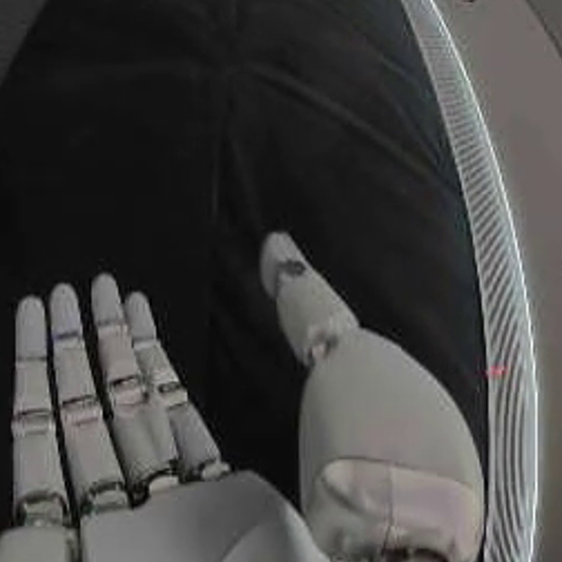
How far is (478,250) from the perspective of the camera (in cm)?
136.6

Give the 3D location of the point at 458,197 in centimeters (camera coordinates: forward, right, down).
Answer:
(142.4, 93.0, -35.2)

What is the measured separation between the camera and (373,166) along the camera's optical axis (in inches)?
43.89

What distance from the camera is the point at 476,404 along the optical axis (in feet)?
3.505

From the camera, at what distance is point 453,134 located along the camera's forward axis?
61.84 inches

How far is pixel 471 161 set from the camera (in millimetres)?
1488

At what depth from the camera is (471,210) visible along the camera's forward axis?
1.444m

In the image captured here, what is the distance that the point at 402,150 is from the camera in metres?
1.272

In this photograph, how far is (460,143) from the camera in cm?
154.4

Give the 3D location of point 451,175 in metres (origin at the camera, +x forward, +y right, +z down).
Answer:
(1.465, 0.923, -0.456)

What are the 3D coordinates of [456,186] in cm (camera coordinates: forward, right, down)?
(145.0, 93.7, -40.5)

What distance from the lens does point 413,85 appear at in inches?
61.44
